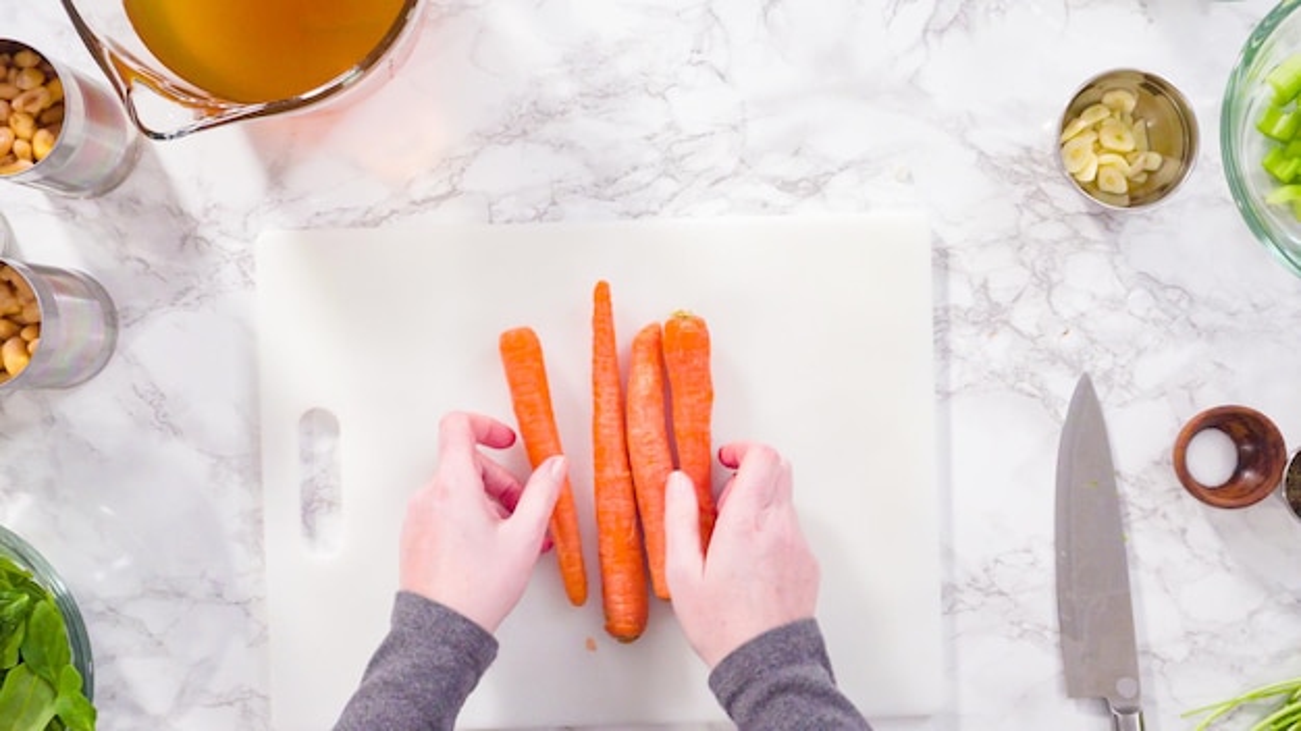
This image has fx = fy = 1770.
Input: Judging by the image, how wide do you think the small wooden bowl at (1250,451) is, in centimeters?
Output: About 6.5 cm
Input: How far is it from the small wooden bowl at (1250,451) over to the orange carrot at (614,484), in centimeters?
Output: About 36.9 cm
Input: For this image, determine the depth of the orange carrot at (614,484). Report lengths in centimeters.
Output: About 100.0 cm
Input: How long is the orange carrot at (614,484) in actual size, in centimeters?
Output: About 20.3 cm
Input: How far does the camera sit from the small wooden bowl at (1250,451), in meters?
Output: About 1.025 m
